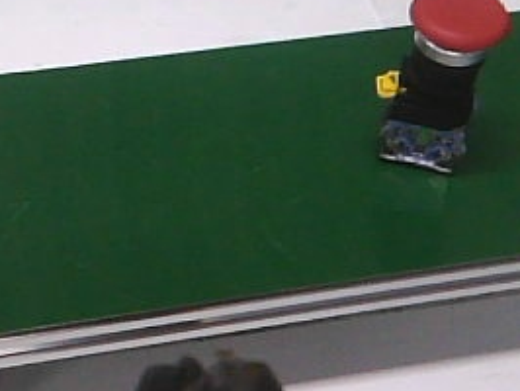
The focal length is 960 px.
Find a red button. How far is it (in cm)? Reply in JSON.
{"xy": [462, 16], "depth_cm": 36.8}
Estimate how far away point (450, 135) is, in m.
0.400
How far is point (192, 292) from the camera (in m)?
0.372
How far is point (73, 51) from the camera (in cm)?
57.1
